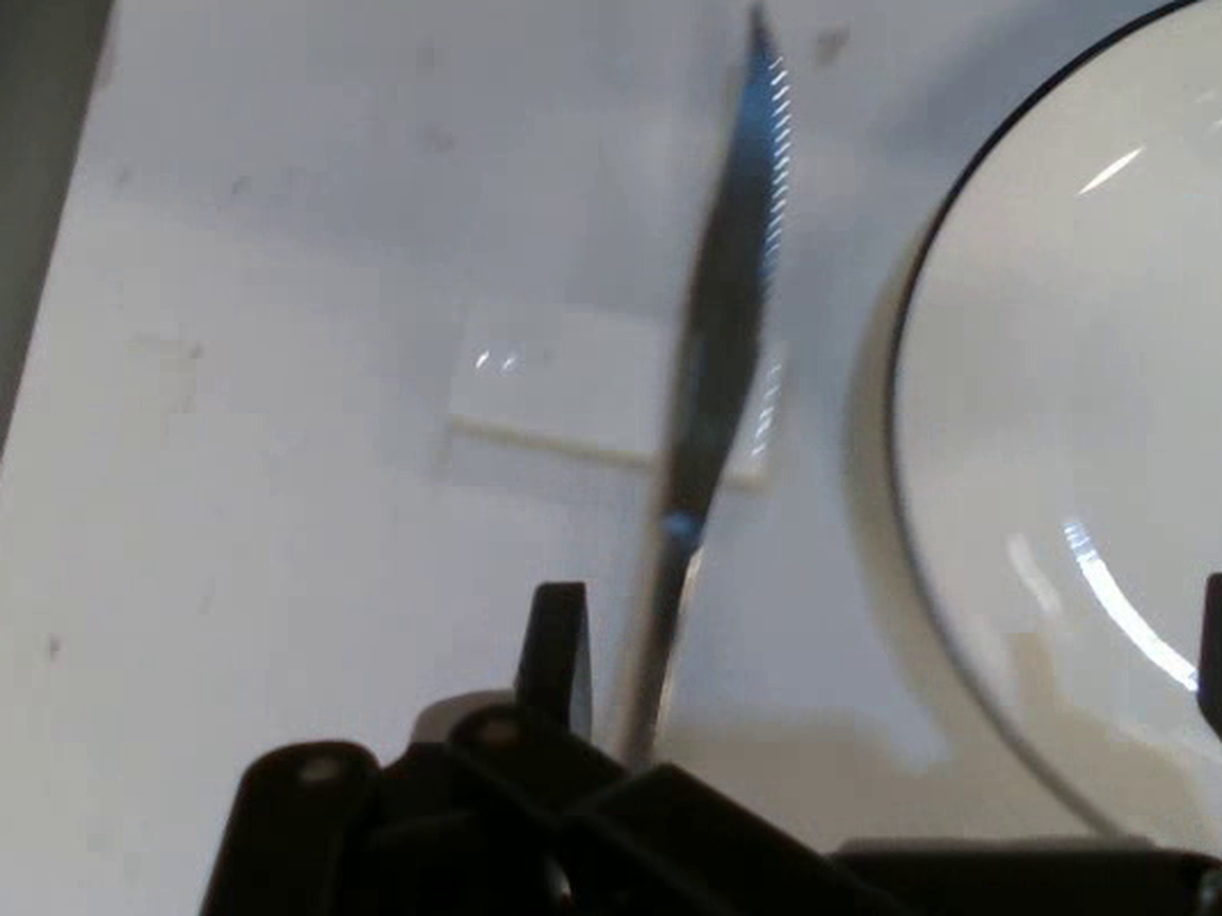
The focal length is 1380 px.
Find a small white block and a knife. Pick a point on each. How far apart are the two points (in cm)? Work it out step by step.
Small white block: pixel (556, 389), depth ≈ 30.1 cm
Knife: pixel (732, 266), depth ≈ 30.3 cm
Offset across the image ≈ 4.7 cm
Depth offset = 30.3 - 30.1 = 0.2 cm
Distance = √(offset across the image² + depth offset²) = √(4.7² + 0.2²) = 4.7 cm
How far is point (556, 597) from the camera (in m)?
0.167
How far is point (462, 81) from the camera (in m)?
0.332
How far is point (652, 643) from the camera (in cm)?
29.8
